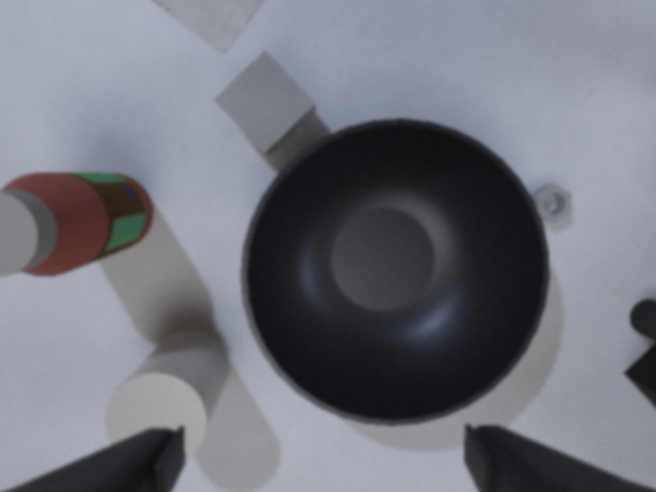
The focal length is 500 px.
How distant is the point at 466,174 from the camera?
251 millimetres

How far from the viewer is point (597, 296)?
291 mm

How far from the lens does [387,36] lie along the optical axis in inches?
10.48

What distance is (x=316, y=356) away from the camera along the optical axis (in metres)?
0.264

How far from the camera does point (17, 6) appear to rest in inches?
10.16

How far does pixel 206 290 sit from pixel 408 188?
0.418 feet

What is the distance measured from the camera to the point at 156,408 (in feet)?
0.748

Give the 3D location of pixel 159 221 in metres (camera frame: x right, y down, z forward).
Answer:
(-0.094, -0.014, 0.277)

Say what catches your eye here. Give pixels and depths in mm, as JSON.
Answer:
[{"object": "block", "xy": [266, 103], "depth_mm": 236}, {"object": "bowl", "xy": [395, 272], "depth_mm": 281}, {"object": "bottle", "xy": [49, 223], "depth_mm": 180}, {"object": "nut", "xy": [561, 202], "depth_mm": 277}, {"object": "cylinder", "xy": [171, 390], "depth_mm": 227}]

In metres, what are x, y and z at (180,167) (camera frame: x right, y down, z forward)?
(-0.082, -0.044, 0.273)

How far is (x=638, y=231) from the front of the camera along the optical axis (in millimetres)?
286

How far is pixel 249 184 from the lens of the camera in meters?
0.275
